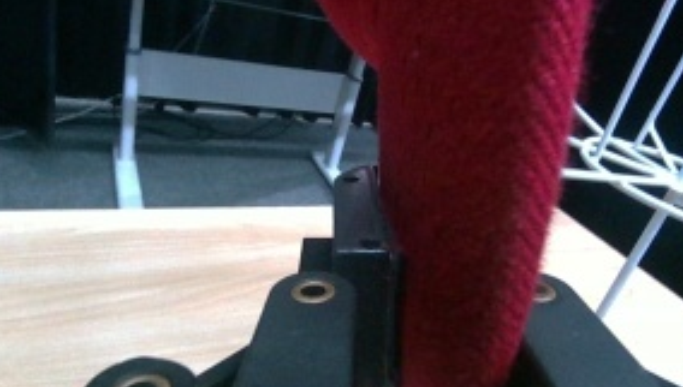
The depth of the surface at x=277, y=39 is 1.859 m.
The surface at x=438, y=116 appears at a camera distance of 0.063 m.
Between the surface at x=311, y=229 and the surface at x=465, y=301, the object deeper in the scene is the surface at x=311, y=229.
